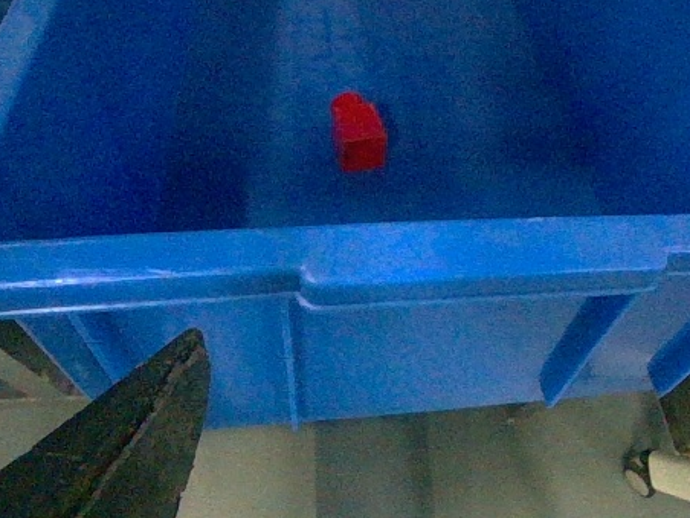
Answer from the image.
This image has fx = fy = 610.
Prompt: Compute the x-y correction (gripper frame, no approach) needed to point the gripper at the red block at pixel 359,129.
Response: 0.046 meters left and 0.092 meters down

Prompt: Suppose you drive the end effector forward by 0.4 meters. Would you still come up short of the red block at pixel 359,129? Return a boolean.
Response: False

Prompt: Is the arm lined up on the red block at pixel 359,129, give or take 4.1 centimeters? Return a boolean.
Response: False

